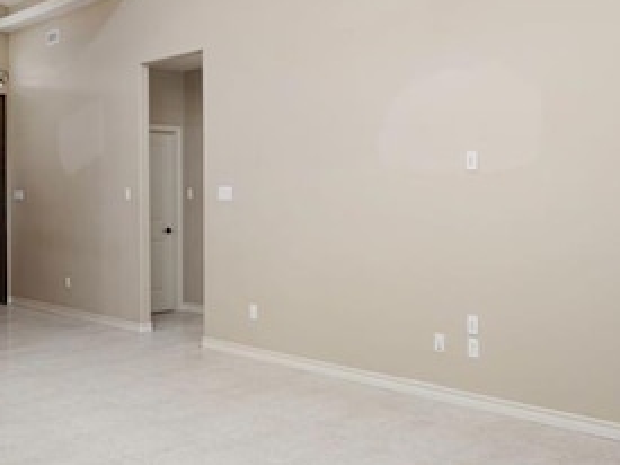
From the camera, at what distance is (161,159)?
7.51 m

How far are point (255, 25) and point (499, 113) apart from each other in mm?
2243

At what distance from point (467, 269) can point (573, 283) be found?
631 millimetres

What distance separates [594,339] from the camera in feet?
13.1

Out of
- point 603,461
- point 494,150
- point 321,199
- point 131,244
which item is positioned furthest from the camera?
point 131,244

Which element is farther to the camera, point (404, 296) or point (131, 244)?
point (131, 244)

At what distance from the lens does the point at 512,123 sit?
4.20m

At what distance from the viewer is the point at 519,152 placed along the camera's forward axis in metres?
4.18

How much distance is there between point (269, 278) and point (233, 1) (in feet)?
7.56

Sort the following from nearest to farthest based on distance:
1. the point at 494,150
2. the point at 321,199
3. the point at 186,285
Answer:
the point at 494,150
the point at 321,199
the point at 186,285

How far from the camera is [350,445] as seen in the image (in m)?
3.74

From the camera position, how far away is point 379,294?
4895 mm

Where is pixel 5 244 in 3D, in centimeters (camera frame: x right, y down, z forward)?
(-373, 15, 831)

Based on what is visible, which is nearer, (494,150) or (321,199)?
(494,150)

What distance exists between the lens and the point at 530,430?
408 cm

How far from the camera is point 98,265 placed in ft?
23.3

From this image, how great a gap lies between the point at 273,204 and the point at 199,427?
2084 mm

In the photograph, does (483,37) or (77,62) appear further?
(77,62)

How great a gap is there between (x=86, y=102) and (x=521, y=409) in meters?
5.17

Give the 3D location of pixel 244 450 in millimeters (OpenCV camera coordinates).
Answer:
(-347, 1108, 3644)

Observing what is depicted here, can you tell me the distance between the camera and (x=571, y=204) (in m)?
4.02

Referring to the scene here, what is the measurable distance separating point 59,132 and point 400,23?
441 centimetres

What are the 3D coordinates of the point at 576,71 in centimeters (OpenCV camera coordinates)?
(144, -89, 395)
